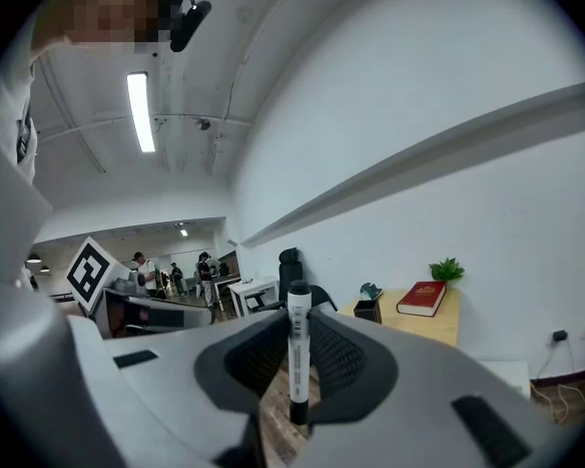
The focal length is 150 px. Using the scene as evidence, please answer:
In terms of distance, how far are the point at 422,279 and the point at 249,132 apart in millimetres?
2786

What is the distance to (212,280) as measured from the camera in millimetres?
3765

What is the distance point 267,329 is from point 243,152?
2.90 meters

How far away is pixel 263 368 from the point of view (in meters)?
0.07

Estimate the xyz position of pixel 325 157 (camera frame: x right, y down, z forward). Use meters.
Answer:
(0.228, -0.544, 1.000)

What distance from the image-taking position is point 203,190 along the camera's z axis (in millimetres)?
3066

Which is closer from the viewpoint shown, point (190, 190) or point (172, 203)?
point (172, 203)

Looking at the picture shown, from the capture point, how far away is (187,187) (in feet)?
9.52

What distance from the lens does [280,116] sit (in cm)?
139.5

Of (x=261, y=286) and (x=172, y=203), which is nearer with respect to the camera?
(x=261, y=286)

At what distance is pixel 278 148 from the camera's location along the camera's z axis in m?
1.49

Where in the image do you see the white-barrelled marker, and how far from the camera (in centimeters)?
(297, 352), 10.2 centimeters

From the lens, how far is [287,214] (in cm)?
150.5

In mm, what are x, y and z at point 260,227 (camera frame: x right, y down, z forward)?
(-434, -83, 2059)

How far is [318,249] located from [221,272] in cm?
430.5

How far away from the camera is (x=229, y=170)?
325.3cm

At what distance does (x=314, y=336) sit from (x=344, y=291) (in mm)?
1242

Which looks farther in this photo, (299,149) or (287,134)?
(287,134)
